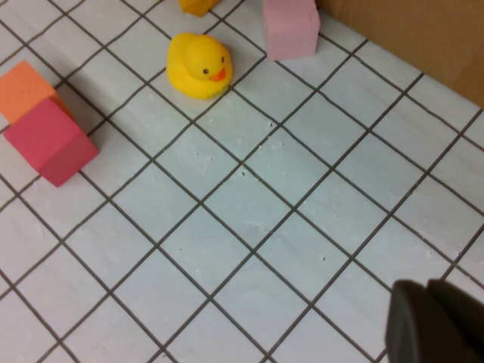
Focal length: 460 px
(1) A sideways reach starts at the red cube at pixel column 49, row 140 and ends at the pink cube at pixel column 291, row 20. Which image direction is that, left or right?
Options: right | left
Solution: right
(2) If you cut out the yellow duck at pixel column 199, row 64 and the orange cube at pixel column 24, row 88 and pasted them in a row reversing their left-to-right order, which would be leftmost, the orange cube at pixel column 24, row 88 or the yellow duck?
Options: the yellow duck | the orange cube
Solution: the yellow duck
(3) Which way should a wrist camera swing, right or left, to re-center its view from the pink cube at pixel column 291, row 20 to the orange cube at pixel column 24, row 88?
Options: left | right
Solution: left
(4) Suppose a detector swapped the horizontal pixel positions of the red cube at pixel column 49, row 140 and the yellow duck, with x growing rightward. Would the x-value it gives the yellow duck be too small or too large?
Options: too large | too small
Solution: too small
